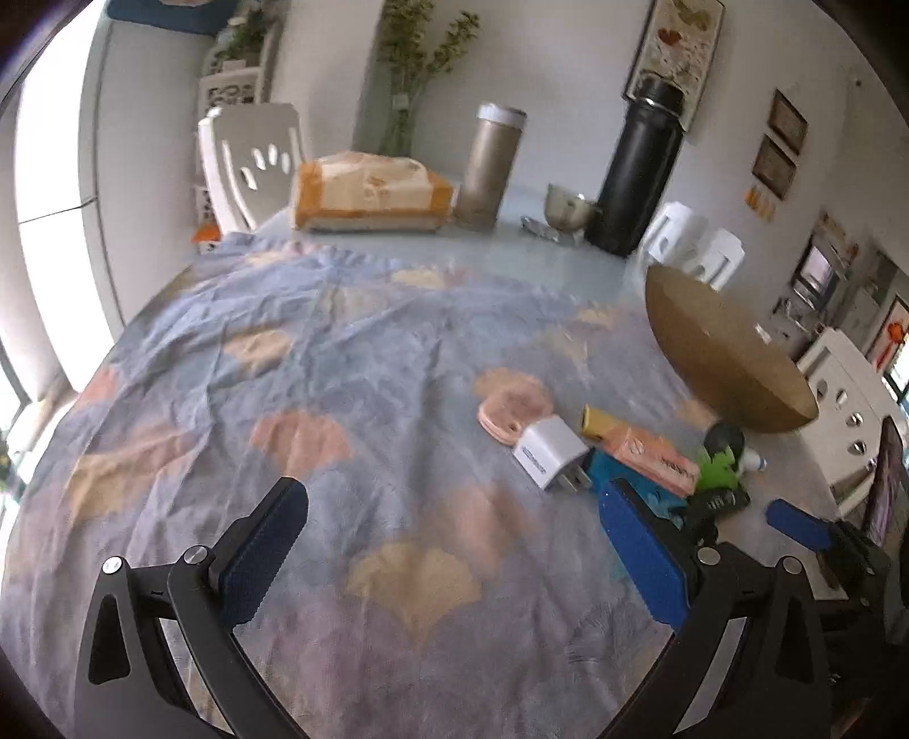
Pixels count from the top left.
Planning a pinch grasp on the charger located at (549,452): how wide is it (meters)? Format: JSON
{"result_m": 0.034}
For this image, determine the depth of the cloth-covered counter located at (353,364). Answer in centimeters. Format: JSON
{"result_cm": 21.6}
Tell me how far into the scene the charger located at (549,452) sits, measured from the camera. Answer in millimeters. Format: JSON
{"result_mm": 171}
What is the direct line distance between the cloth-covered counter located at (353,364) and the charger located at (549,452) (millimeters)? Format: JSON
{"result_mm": 130}
